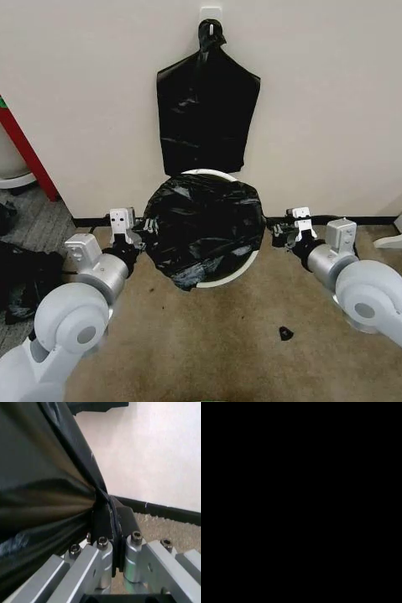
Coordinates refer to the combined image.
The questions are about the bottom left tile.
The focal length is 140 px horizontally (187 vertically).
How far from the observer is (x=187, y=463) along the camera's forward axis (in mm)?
404

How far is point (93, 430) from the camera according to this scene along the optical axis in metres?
0.432

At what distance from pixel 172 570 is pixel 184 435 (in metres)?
0.382

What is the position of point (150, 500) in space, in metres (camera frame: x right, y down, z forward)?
(0.196, -0.006, 0.545)

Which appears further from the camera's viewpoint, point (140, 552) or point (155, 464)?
point (155, 464)

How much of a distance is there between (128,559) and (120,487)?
18.35 inches

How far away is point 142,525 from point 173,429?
0.980 ft

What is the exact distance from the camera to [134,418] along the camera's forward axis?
371 mm

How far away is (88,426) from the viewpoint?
429mm

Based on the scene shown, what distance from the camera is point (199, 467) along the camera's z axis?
0.401 m

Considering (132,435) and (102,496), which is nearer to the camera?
(102,496)

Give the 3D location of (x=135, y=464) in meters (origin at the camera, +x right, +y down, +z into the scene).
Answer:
(0.119, -0.095, 0.462)

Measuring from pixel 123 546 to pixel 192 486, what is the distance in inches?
17.79

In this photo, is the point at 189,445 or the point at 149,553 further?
the point at 189,445

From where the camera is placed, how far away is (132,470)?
1.574ft

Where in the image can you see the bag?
(16, 489)

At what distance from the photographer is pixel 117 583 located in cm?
41.9

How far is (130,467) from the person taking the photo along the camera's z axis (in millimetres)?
473
